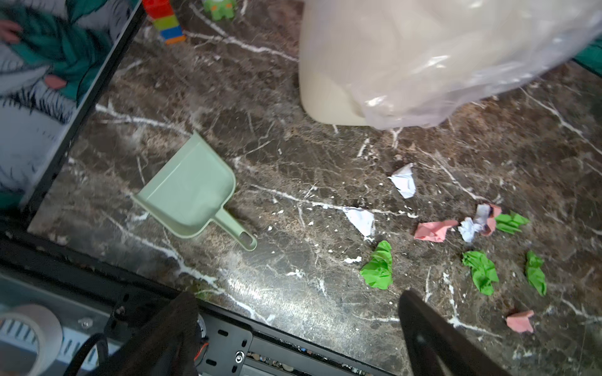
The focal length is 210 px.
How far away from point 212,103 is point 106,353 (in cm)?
34.6

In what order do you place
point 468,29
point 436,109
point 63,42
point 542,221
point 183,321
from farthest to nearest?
1. point 542,221
2. point 63,42
3. point 436,109
4. point 468,29
5. point 183,321

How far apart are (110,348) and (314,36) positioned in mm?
448

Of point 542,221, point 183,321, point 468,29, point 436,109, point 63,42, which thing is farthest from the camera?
point 542,221

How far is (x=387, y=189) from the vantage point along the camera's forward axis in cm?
38.5

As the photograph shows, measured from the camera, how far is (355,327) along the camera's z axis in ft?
1.159

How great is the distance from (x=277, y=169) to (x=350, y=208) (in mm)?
140

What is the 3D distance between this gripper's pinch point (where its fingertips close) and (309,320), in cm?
29.9

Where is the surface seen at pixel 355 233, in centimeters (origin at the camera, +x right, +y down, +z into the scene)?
(10.6, 8.5, 36.9)

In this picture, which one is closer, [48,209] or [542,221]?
[48,209]

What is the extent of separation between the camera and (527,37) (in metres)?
0.145

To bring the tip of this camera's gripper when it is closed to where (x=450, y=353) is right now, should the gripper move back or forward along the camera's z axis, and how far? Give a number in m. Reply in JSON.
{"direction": "back", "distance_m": 0.030}

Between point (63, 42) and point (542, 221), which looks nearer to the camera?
point (63, 42)

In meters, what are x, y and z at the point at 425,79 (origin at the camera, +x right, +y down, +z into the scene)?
(0.116, -0.084, 0.186)

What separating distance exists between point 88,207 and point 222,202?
194 mm

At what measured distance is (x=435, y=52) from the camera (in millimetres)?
158

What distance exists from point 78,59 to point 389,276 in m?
0.604

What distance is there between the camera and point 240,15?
377mm

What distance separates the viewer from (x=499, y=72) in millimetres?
174

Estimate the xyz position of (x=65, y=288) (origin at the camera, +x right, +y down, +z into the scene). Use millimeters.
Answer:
(-328, 144, 301)

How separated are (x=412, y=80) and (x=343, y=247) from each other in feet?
0.848

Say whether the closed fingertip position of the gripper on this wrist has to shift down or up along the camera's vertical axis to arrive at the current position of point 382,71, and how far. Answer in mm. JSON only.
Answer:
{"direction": "up", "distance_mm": 142}

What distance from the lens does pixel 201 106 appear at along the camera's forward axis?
35.3 cm

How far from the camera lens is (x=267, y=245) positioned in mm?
347

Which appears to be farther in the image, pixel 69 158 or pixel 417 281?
pixel 417 281

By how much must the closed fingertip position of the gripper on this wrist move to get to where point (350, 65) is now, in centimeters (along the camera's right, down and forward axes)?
(5.1, -14.9, 9.6)

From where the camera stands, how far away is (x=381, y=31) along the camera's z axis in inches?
5.85
